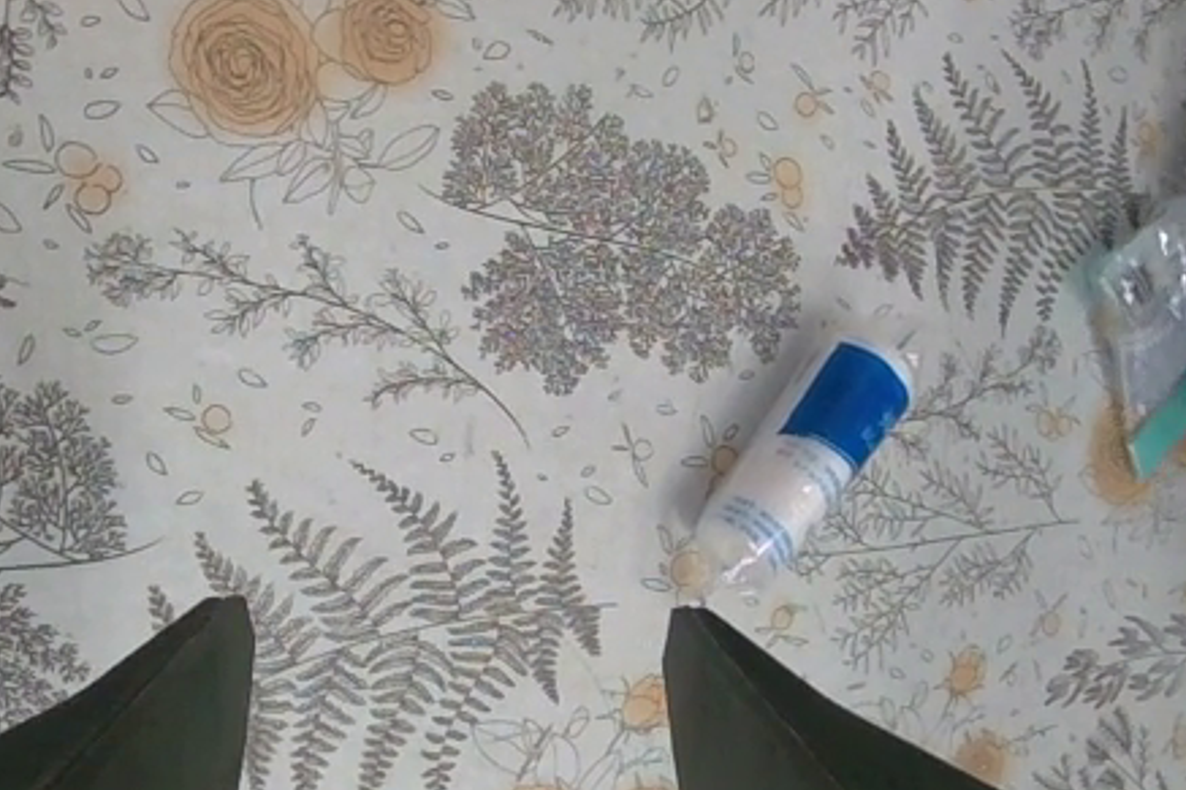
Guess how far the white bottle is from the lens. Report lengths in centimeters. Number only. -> 35.7
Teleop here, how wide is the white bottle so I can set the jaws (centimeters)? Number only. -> 3.0
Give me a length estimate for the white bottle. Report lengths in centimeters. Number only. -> 9.2
